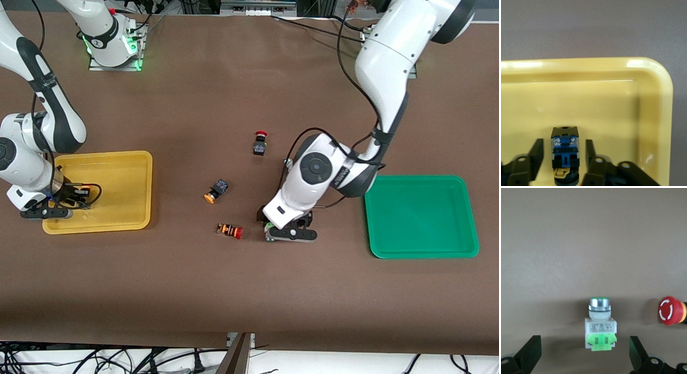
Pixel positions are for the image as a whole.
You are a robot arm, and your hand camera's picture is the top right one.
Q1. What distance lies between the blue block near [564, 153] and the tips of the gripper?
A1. 0.8 cm.

